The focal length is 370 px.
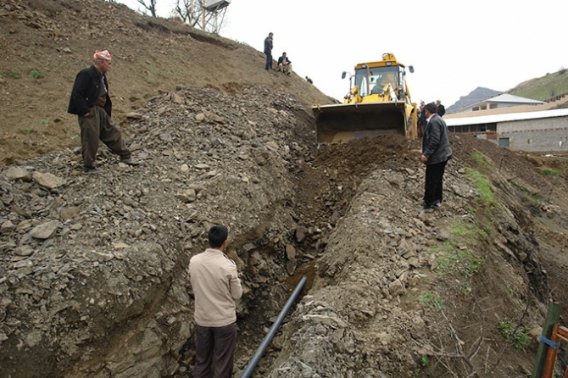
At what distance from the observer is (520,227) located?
6.89 meters

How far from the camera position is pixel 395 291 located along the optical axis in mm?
4375

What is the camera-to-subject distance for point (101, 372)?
363 centimetres

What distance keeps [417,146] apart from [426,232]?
8.84 feet

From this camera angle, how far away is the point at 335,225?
6.38 metres

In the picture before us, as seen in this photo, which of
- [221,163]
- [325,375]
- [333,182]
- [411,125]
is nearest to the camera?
[325,375]

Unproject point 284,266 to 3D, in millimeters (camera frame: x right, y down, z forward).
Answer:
(7, 1222, 5855)

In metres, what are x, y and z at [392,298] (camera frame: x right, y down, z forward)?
(1.25, 1.27, 4.30)

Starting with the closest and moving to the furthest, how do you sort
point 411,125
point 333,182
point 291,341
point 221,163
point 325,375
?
point 325,375 → point 291,341 → point 221,163 → point 333,182 → point 411,125

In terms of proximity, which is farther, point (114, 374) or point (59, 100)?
point (59, 100)

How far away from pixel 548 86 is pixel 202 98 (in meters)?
78.3

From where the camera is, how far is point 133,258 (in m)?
4.23

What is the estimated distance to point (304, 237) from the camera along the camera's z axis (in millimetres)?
6328

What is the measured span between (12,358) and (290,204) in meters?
4.52

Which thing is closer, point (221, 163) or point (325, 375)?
point (325, 375)

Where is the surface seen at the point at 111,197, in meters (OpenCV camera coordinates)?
(-2.24, 0.10, 4.83)

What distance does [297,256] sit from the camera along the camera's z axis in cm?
608

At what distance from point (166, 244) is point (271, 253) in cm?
178

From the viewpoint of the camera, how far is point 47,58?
25.8 feet

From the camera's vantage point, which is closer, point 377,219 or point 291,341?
point 291,341

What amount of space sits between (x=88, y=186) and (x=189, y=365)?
8.57 feet

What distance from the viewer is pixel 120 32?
1055cm

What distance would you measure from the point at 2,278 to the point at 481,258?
5.59 metres
